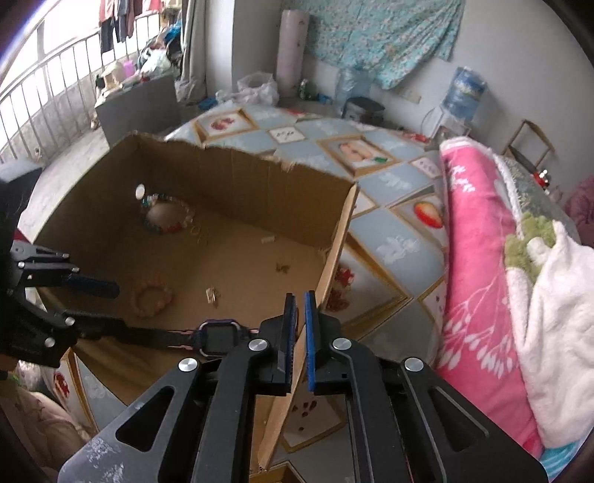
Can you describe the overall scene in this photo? An open cardboard box with some jewellery and a dark watch in it sits on a surface with a patterned covering, with black gripper jaws in the foreground. Pink and white fabric lies to the right, and large water bottles stand near the wall behind. At the upper left, clothes hang by a railing in bright daylight.
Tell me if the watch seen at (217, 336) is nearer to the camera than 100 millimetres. No.
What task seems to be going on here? Grippers seem to be handling a dark watch at an open cardboard box, perhaps to put it in or take it out.
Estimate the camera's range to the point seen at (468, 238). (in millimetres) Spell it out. Two hundred ninety-nine millimetres.
